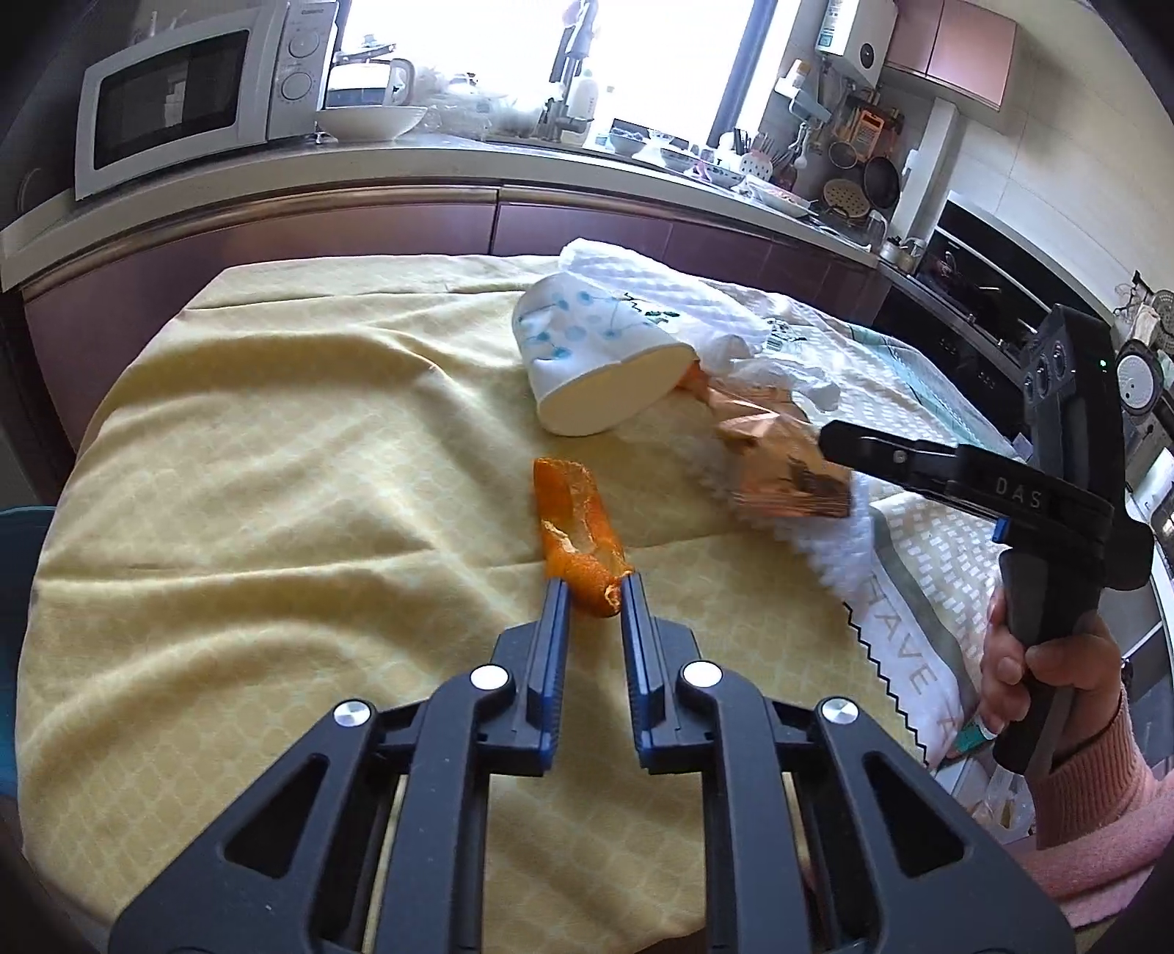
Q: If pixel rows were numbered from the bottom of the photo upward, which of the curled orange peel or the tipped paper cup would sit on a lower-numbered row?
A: the curled orange peel
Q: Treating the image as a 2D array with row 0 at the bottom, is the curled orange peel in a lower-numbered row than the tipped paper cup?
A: yes
